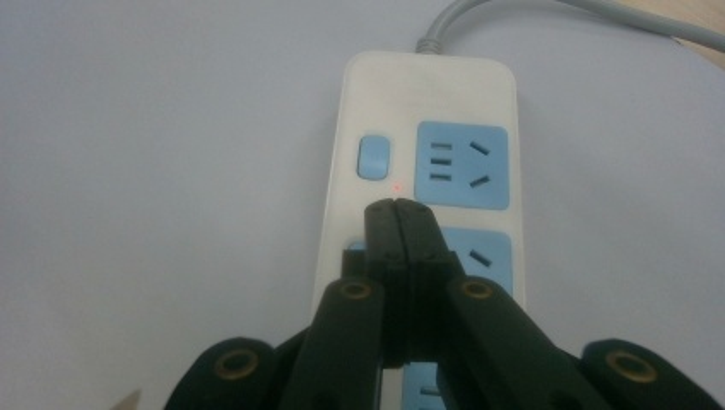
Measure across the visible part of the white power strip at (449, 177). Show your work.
Actual size: about 7.1 cm
Edge pixels: (328, 179), (518, 176)
Apparent size = sqrt((518 - 328)^2 + (179 - 176)^2) = 190 px
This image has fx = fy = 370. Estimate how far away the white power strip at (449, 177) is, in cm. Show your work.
Depth = focal length * actual size / apparent size = 370 * 7.1 / 190 = 13.8 cm
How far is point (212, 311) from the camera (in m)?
0.15
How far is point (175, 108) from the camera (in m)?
0.18
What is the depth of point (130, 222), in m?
0.16
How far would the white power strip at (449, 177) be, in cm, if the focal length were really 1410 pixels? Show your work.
Depth = focal length * actual size / apparent size = 1410 * 7.1 / 190 = 52.7 cm
